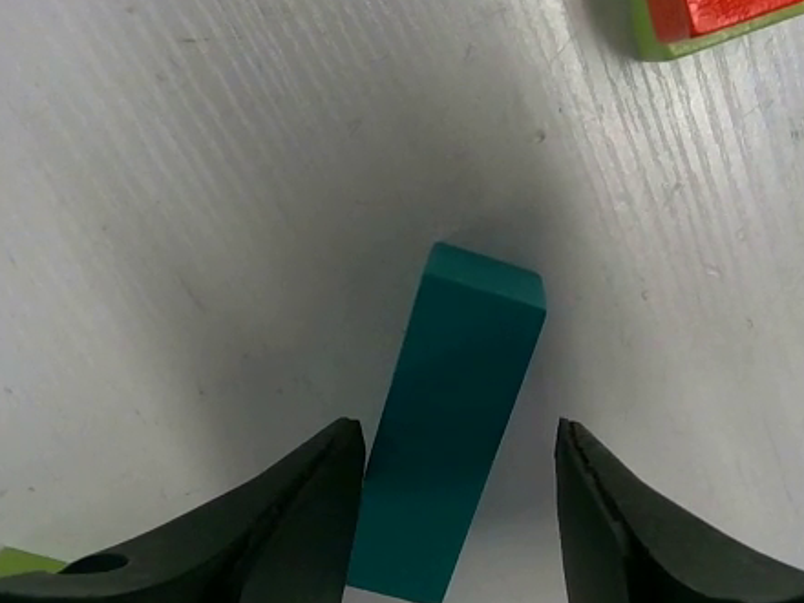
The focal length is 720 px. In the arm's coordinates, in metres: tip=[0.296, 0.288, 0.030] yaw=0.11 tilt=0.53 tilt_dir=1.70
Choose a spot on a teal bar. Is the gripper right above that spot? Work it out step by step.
Teal bar: at (477, 317)
Spot straight below the gripper: (458, 439)
Error right in the picture: about 0.004 m
Error up in the picture: about 0.028 m
Picture right, in the arm's axes = (cos(yaw), sin(yaw)) = (cos(0.11), sin(0.11)) = (0.994, 0.110)
Picture up, in the arm's axes = (-sin(yaw), cos(yaw)) = (-0.110, 0.994)
Move = error right * picture right + error up * picture up = 0.004 * (0.994, 0.110) + 0.028 * (-0.110, 0.994) = (0.001, 0.028) m
Target = tip + move = (0.296, 0.288) + (0.001, 0.028) = (0.297, 0.316) m
Distance to move = sqrt(0.001^2 + 0.028^2) = 0.028 m
Lined up (within 0.02 m)? 0.028 >= 0.02, so no
